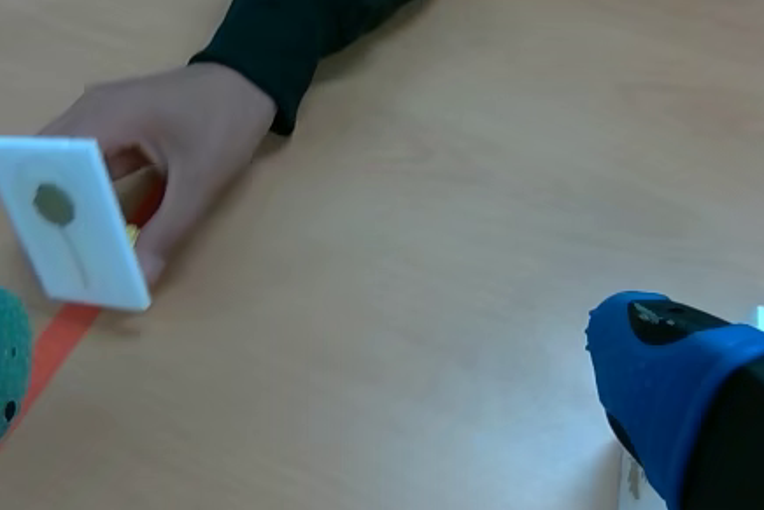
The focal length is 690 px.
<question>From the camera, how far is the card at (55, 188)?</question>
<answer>30 cm</answer>
